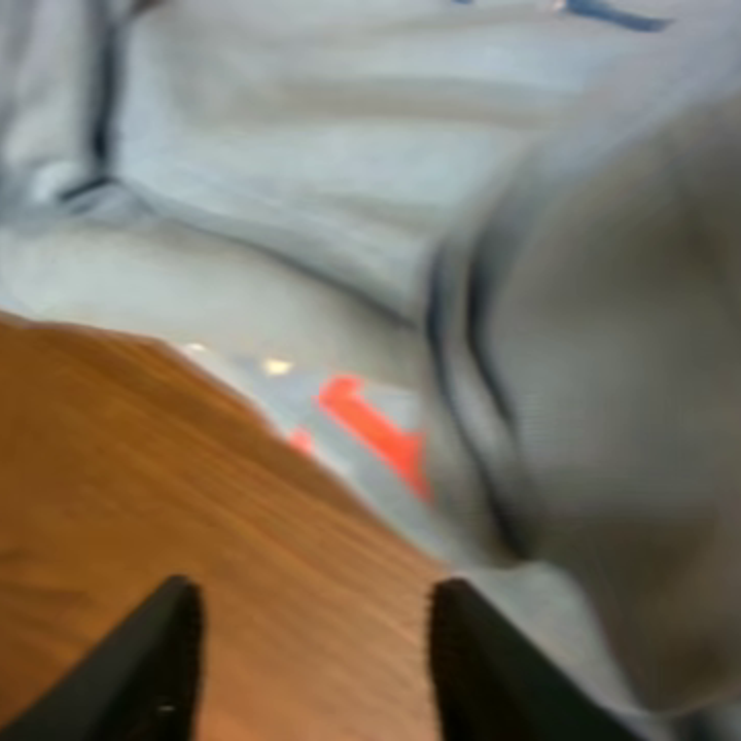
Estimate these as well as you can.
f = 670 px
Relative to my gripper, is the fabric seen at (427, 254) on the left or the right?
Answer: Confirmed: right.
Looking at this photo, what's the depth of the fabric? Round it.
Answer: That's 5 inches.
Should the gripper go up or down in the onboard camera view so it's aimed squarely at the fabric?
Answer: Shift up.
